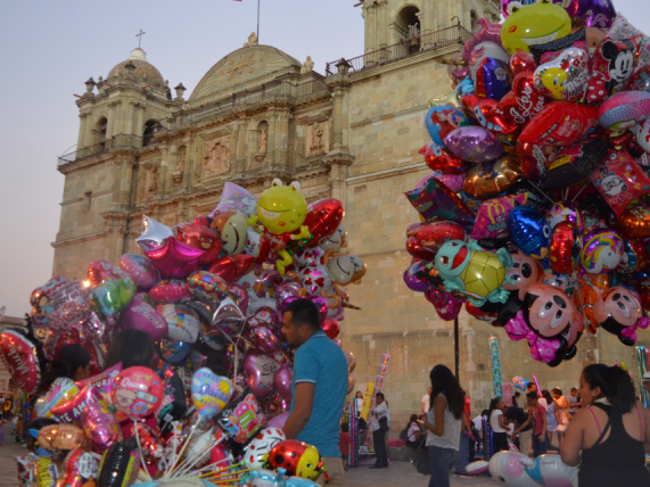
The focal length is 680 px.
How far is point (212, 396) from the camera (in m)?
4.672
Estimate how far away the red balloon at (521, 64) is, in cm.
642.2
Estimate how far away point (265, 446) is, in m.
4.098
